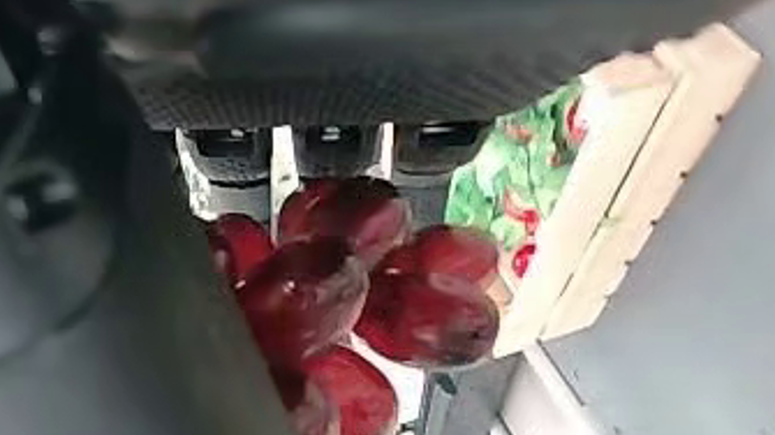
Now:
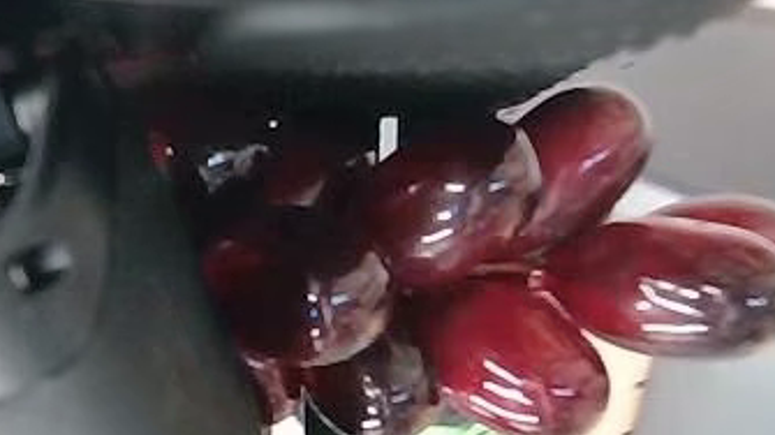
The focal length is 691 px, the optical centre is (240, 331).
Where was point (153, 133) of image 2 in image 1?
moved
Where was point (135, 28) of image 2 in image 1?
on the gripper
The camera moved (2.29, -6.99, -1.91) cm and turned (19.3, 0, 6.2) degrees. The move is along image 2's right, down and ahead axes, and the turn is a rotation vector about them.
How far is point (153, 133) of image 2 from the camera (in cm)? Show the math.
Same point in image 1: it moved, so can't triangulate
Depth ≈ 9.5 cm
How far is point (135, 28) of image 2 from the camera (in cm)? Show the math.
Same point in image 1: it moves with the camera, so can't triangulate
Depth ≈ 6.0 cm
